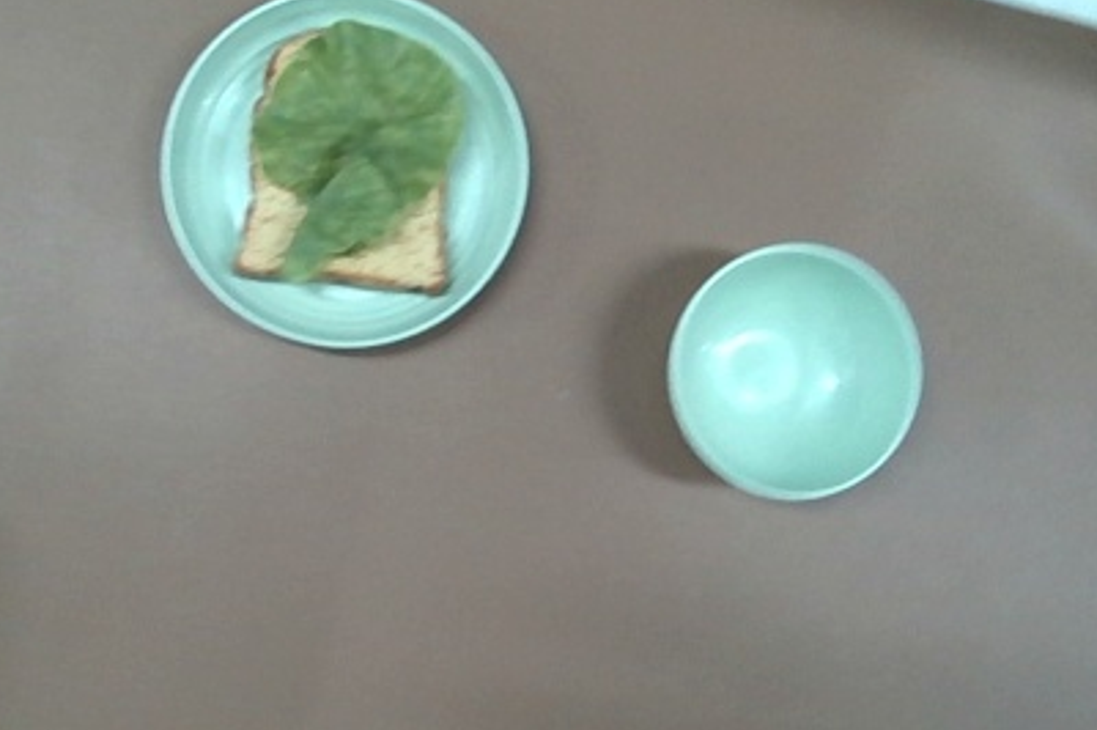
the green bowl at (796,347) range from camera:
60.6 cm.
the green bowl at (796,347) est. width:
13.3 cm.
